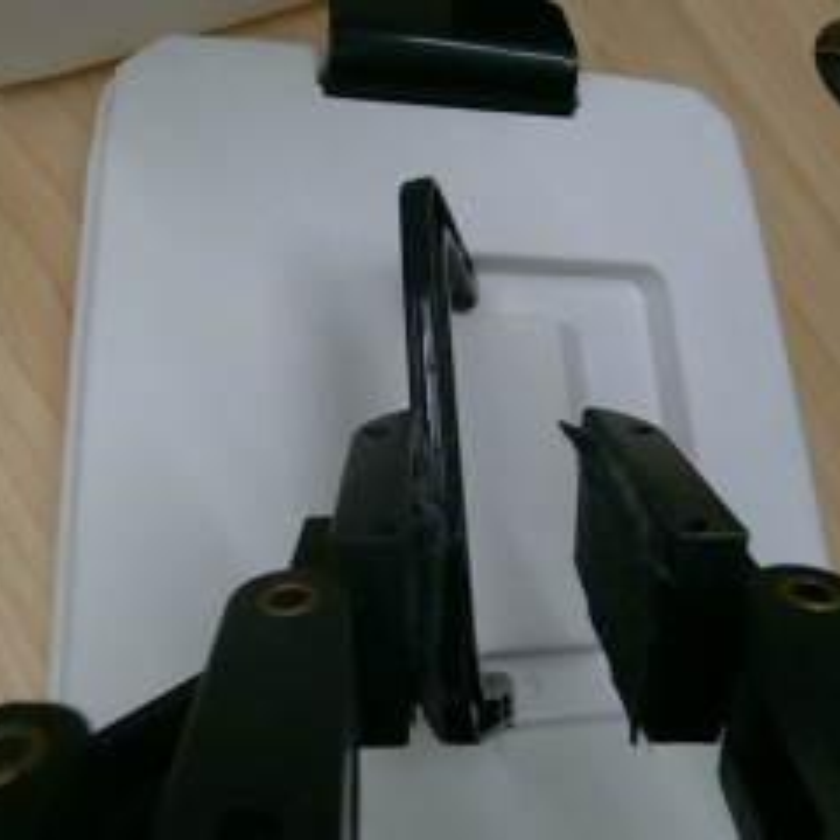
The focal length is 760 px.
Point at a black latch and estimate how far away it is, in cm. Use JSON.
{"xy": [467, 54], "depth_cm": 19.4}
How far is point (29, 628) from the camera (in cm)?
16.8
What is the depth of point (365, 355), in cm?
17.4
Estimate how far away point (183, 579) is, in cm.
15.2
